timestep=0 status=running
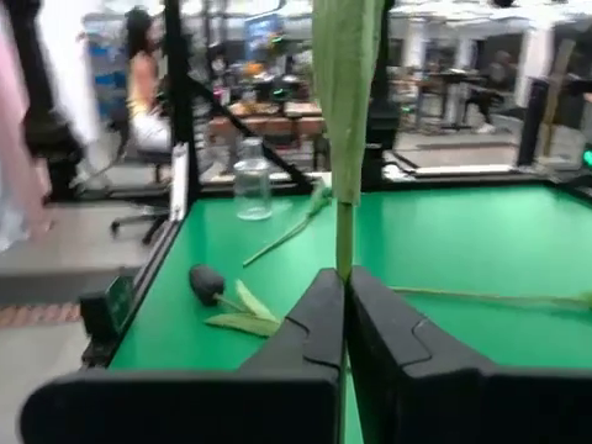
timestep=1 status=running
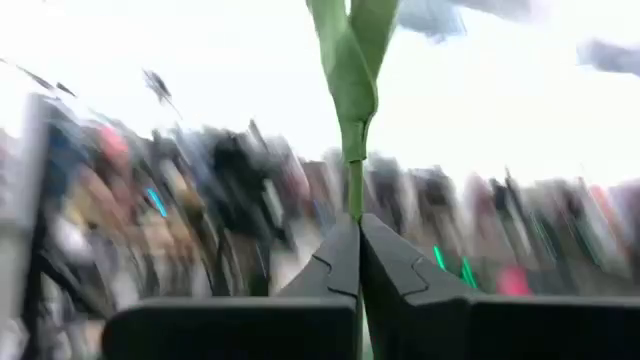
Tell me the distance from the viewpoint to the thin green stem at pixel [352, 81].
approximately 0.3 ft
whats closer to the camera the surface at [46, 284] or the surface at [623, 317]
the surface at [623, 317]
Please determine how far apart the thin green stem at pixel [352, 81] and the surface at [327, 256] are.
approximately 0.2 ft
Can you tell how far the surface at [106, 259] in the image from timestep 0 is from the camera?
approximately 8.1 ft
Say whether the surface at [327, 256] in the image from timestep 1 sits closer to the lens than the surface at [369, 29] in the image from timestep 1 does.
yes
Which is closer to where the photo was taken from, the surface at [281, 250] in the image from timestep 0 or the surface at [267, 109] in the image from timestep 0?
the surface at [281, 250] in the image from timestep 0
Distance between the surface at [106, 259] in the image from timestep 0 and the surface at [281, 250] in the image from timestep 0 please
approximately 7.3 ft
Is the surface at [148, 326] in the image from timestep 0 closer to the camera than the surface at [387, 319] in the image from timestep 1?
no
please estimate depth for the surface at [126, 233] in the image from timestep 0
approximately 9.4 ft
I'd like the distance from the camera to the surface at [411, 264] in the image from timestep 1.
approximately 0.2 ft
